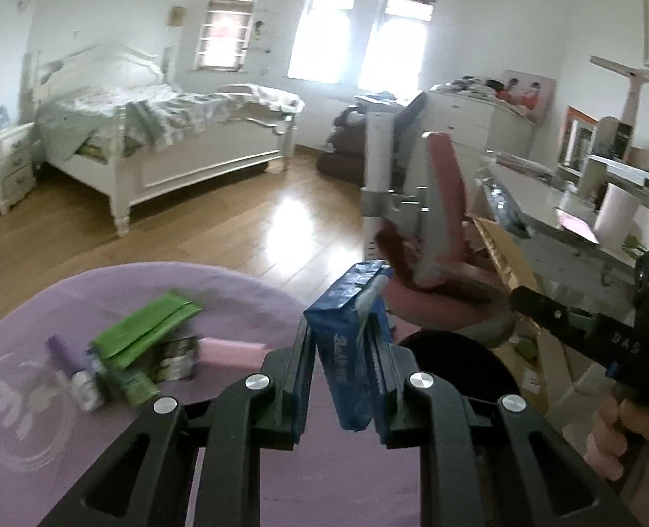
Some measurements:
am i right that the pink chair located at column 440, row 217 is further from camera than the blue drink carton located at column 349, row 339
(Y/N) Y
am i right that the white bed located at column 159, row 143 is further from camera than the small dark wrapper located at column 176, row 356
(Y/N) Y
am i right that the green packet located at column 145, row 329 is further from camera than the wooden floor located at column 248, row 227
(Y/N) N
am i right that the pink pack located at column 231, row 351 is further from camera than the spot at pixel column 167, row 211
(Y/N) N
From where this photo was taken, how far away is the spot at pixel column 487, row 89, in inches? 75.4in
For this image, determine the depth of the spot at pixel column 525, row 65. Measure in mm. 1918mm
